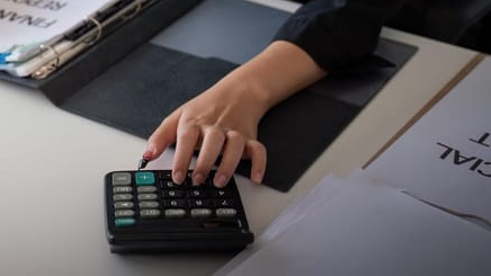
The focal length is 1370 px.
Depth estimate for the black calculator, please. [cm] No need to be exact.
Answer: 110 centimetres
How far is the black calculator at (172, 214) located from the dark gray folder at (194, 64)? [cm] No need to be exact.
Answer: 24 centimetres
